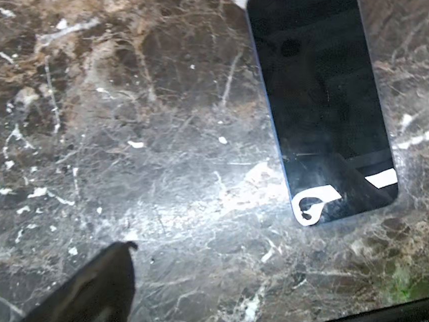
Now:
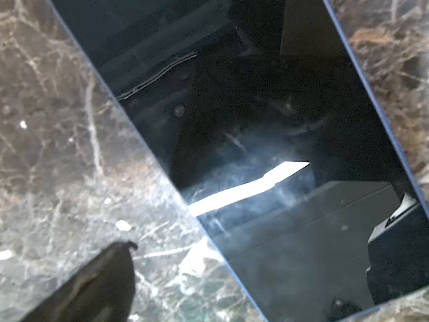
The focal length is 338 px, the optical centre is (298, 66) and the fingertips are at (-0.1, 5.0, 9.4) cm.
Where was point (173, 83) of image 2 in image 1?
[287, 60]
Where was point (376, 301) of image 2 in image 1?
[358, 212]
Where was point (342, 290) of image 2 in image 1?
[342, 200]
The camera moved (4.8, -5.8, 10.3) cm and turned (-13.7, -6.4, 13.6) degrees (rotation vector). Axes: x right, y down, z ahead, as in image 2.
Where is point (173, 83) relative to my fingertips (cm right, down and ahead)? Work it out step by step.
Match in image 1: (287, 60)
Lens distortion: small
With the camera's turn undone = (287, 60) rotated by (13.7, 6.4, -13.6) degrees = (314, -24)
Shift in x = 314 - 173 = 141 px
Pixels from centre = 314 - 298 = 16 px
Depth = (focal length * move right - pixels from centre * move ahead) / shift = (338 * 4.8 - 16 * 10.3) / 141 = (1622.4 - 164.8) / 141 = 1457.6 / 141 = 10.3 cm
Right of the camera = (x - centre x) * depth / focal length = (173 - 298) * 10.3 / 338 = -3.8 cm
Down from the camera = (y - centre y) * depth / focal length = (83 - 66) * 10.3 / 338 = 0.5 cm
From the fingertips = (right, down, depth) - fingertips = (-3.8, 0.5, 10.3) - (-0.1, 5.0, 9.4) = (-3.7, -4.5, 0.9) cm
If I closed now, would that point be between the fingertips? no
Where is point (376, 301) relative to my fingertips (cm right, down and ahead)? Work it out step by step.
Match in image 1: (358, 212)
Lens distortion: small
With the camera's turn undone = (358, 212) rotated by (13.7, 6.4, -13.6) degrees = (415, 106)
Shift in y = 106 - 301 = -195 px
Pixels from centre = 106 - 66 = 40 px
Depth = (focal length * move down - pixels from centre * move ahead) / shift = (338 * (-5.8) - 40 * 10.3) / (-195) = (-1960.4 - 412) / (-195) = -2372.4 / (-195) = 12.2 cm
Right of the camera ≈ 2.8 cm
Down from the camera ≈ 8.0 cm
From the fingertips = (right, down, depth) - fingertips = (2.8, 8.0, 12.2) - (-0.1, 5.0, 9.4) = (2.9, 3.0, 2.8) cm
If I closed now, would that point be between the fingertips? no
